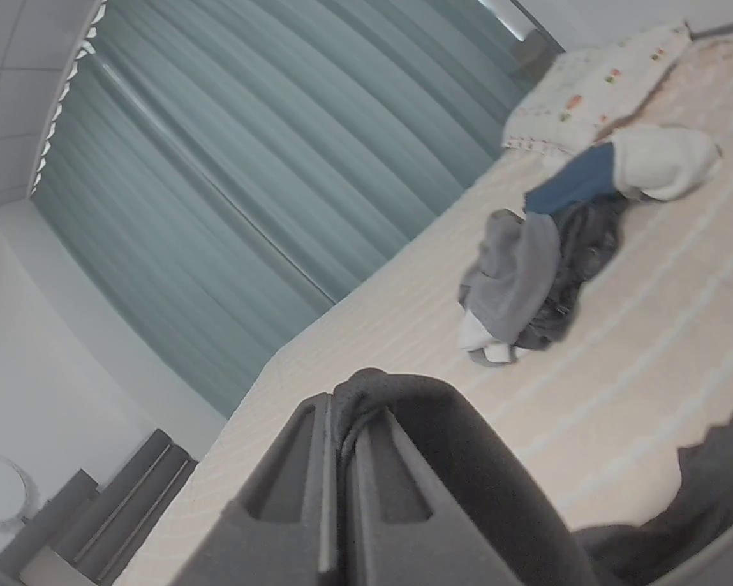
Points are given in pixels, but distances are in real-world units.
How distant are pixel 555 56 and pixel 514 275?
47.34 inches

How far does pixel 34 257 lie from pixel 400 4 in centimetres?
330.0

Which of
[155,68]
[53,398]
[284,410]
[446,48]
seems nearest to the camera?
[284,410]

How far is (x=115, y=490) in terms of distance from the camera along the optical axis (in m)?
1.759

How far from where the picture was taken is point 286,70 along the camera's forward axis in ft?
4.646

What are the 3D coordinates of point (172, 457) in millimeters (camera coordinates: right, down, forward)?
(-1430, 1327, 2221)

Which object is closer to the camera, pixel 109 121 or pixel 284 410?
pixel 284 410

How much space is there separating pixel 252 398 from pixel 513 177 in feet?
4.450

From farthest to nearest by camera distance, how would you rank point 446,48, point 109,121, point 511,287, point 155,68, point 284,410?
point 109,121 → point 155,68 → point 446,48 → point 284,410 → point 511,287

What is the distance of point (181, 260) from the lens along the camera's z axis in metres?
2.070

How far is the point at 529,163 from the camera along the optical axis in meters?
0.905

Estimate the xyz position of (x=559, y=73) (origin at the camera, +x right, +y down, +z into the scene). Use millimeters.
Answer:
(689, -711, 893)

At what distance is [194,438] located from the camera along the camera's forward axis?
2459mm

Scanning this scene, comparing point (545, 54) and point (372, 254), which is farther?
point (372, 254)

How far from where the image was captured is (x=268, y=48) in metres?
1.365

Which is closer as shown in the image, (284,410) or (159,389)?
(284,410)

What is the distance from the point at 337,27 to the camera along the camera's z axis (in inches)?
50.74

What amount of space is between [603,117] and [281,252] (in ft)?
5.554

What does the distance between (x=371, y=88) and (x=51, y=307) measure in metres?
2.844

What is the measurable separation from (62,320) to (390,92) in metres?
2.876

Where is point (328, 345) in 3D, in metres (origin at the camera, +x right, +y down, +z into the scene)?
(-0.139, 0.196, 1.236)

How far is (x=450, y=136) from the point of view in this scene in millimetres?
1489

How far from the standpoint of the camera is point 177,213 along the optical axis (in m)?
1.906
